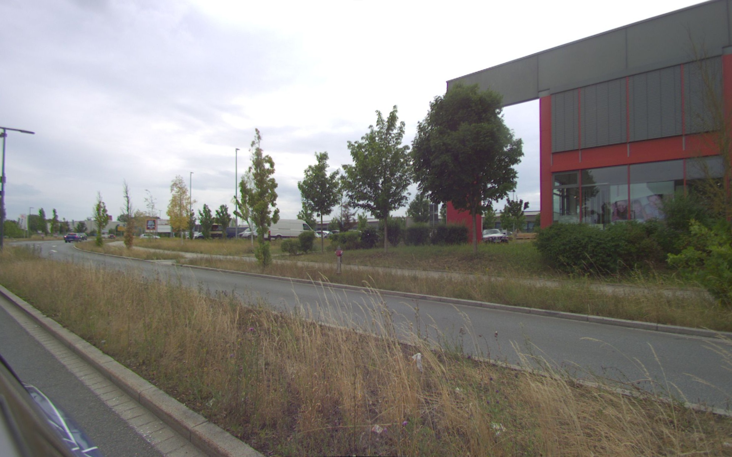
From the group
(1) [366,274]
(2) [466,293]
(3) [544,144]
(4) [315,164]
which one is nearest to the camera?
(2) [466,293]

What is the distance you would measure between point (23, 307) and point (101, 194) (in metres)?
35.1

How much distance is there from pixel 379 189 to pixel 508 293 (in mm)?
12781

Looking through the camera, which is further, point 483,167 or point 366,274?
point 483,167

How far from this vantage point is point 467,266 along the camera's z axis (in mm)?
16699

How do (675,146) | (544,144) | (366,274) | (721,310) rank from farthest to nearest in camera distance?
(544,144) → (675,146) → (366,274) → (721,310)

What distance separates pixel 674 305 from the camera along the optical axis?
22.8 ft

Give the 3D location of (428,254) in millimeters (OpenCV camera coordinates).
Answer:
(3545, 1373, 19777)

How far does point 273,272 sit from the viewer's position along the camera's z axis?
14622 millimetres

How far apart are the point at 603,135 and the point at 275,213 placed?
17.7 m

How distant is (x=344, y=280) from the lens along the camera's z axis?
1202 cm

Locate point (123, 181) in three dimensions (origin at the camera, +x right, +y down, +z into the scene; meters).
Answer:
(-17.78, -3.36, 28.59)

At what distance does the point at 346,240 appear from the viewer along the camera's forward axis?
28.0 meters

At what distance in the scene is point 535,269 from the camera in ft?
48.8

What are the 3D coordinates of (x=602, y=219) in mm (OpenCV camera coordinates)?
(14492, -452, 22791)

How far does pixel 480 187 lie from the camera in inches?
674

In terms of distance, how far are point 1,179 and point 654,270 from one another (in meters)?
30.9

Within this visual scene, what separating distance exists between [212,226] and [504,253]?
4432 cm

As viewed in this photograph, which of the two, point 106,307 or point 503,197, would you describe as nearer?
point 106,307

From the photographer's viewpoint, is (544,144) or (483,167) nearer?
(483,167)

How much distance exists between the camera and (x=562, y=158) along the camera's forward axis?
21.8 metres

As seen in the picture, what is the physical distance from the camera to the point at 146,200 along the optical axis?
1927 inches

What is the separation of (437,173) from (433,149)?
4.77 feet
